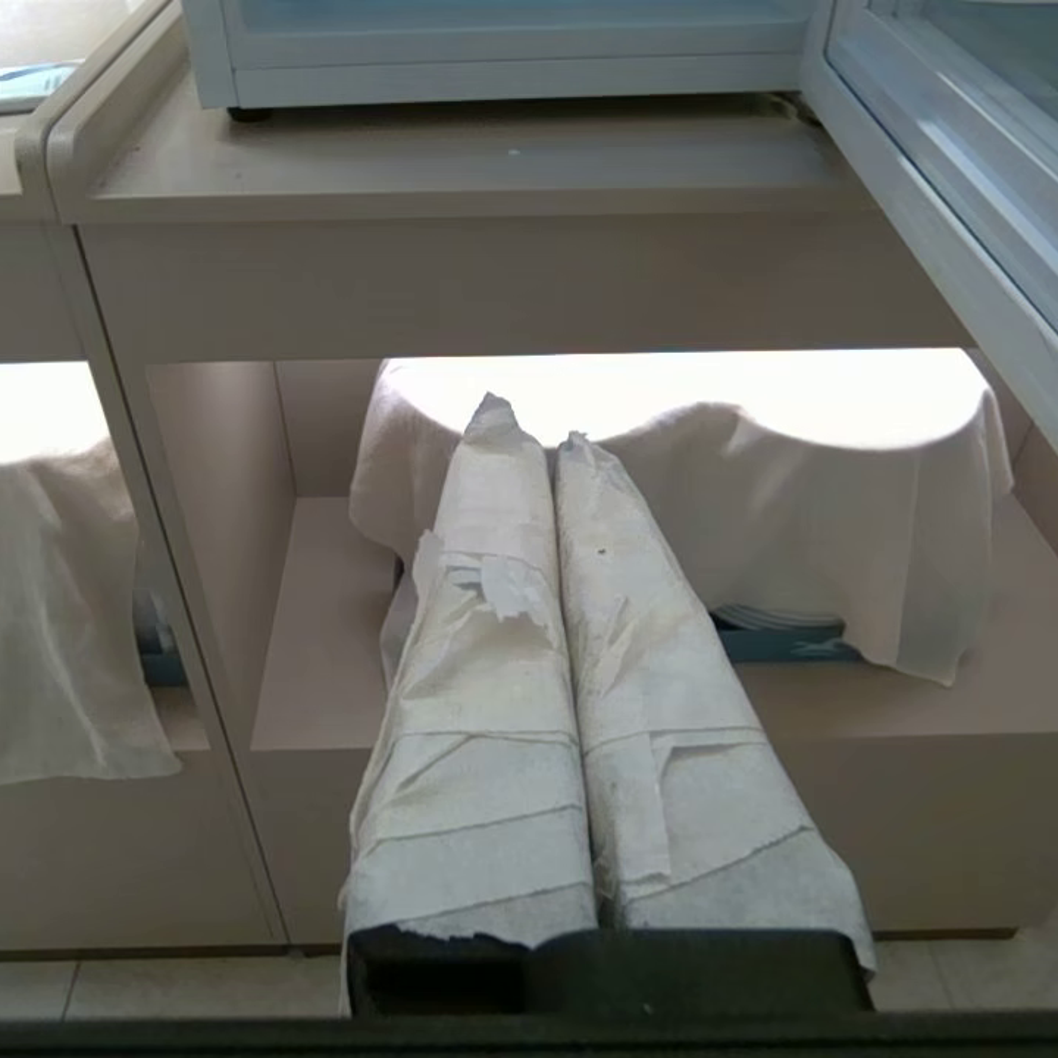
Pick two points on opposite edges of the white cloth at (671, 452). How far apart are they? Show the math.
Actual span ≈ 53.2 cm
Edge pixels: (375, 385), (990, 525)
Span in the image = √((990 − 375)² + (525 − 385)²) = 631 px
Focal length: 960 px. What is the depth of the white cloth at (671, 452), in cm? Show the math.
Distance from the camera = focal length × actual span / span in the image = 960 × 53.2 / 631 = 80.9 cm
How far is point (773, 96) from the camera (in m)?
0.579
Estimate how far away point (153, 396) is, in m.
0.601
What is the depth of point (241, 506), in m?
0.829
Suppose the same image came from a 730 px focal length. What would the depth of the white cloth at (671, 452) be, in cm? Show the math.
Distance from the camera = focal length × actual span / span in the image = 730 × 53.2 / 631 = 61.5 cm
